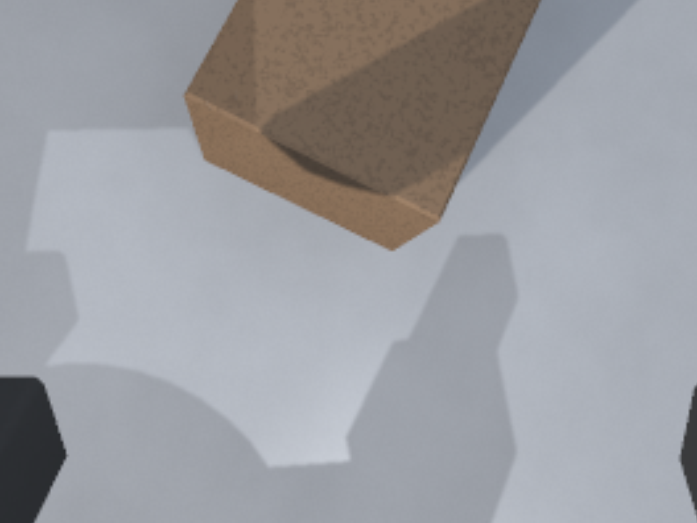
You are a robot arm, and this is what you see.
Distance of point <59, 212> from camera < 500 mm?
yes

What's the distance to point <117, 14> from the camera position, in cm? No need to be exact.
about 23 cm

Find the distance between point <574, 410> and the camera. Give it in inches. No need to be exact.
about 9 in

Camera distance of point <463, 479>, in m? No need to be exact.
about 0.23 m

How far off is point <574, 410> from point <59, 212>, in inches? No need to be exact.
about 6 in

